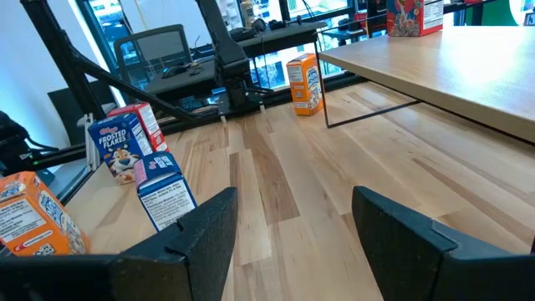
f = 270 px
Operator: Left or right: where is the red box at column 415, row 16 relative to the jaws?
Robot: Right
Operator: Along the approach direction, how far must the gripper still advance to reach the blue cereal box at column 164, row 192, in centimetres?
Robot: 11.0 cm
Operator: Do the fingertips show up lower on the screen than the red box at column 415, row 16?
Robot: Yes
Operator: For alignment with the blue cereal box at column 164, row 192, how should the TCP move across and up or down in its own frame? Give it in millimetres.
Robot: 104 mm to the left and 60 mm down
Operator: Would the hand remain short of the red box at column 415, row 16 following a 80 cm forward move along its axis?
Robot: No
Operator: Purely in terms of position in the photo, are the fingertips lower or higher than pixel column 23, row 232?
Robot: Higher
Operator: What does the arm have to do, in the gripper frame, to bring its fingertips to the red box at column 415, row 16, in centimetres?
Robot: 19.8 cm to the right, 10.2 cm up and 34.4 cm forward
